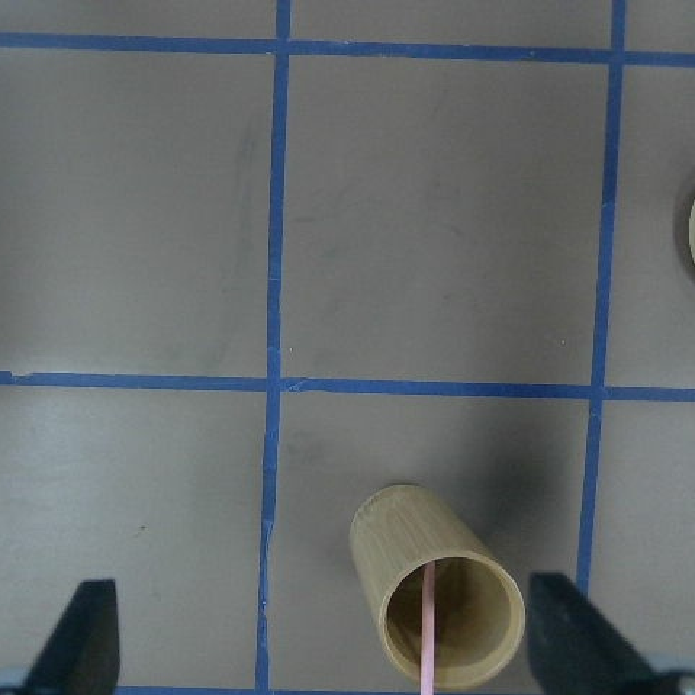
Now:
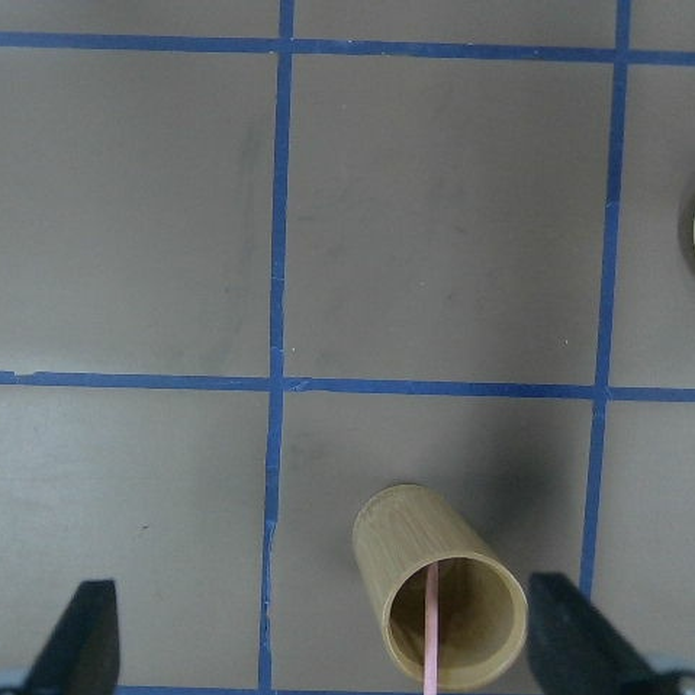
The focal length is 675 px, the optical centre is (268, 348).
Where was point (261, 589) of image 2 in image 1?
[259, 589]
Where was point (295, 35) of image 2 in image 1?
[292, 36]
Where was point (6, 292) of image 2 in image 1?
[3, 293]
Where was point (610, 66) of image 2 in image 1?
[605, 67]
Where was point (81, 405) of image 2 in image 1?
[79, 406]
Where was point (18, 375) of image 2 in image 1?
[15, 375]
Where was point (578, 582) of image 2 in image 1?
[575, 582]
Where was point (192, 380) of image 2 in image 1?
[189, 381]
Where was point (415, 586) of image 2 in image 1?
[412, 586]
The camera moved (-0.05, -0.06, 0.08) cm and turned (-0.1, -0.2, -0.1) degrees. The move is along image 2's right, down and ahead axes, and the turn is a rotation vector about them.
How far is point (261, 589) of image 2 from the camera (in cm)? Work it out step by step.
Same point in image 1: (259, 589)
Lens distortion: small
Corrected for the turn = (259, 589) rotated by (0.1, 0.2, 0.1) degrees = (261, 588)
Parallax in y = 588 - 589 = -1 px, too small to triangulate
Depth by eye ≈ 50.5 cm
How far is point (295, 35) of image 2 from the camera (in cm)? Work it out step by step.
Same point in image 1: (292, 36)
Lens distortion: small
Corrected for the turn = (292, 36) rotated by (0.1, 0.2, 0.1) degrees = (295, 35)
Parallax in x = 295 - 295 = 0 px, too small to triangulate
Depth by eye ≈ 47.0 cm
